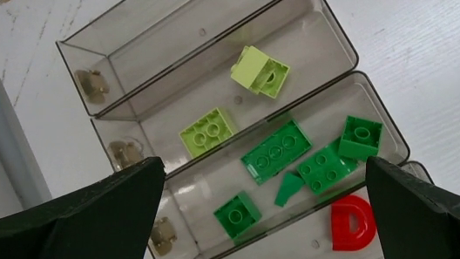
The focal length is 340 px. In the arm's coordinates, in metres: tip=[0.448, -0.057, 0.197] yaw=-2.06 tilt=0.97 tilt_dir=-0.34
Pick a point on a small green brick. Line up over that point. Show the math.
Small green brick: at (361, 139)
Where the gripper would land: (309, 156)
Error right in the picture ≈ 0.045 m
Error up in the picture ≈ 0.014 m
Picture right, in the arm's axes = (cos(yaw), sin(yaw)) = (cos(-2.06), sin(-2.06)) = (-0.470, -0.883)
Picture up, in the arm's axes = (-sin(yaw), cos(yaw)) = (0.883, -0.470)
Move = error right * picture right + error up * picture up = 0.045 * (-0.470, -0.883) + 0.014 * (0.883, -0.470) = (-0.009, -0.046) m
Target = tip + move = (0.448, -0.057) + (-0.009, -0.046) = (0.439, -0.103) m
Length of the move = sqrt((-0.009)^2 + (-0.046)^2) = 0.047 m
Already lined up (within 0.02 m)? 0.047 >= 0.02, so no
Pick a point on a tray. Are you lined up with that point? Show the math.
Tray: at (296, 30)
Where the gripper would land: (309, 156)
Error right in the picture ≈ -0.012 m
Error up in the picture ≈ 0.120 m
Picture right, in the arm's axes = (cos(yaw), sin(yaw)) = (cos(-2.06), sin(-2.06)) = (-0.470, -0.883)
Picture up, in the arm's axes = (-sin(yaw), cos(yaw)) = (0.883, -0.470)
Move = error right * picture right + error up * picture up = -0.012 * (-0.470, -0.883) + 0.120 * (0.883, -0.470) = (0.112, -0.046) m
Target = tip + move = (0.448, -0.057) + (0.112, -0.046) = (0.560, -0.103) m
Length of the move = sqrt(0.112^2 + (-0.046)^2) = 0.121 m
Lined up (within 0.02 m)? 0.121 >= 0.02, so no
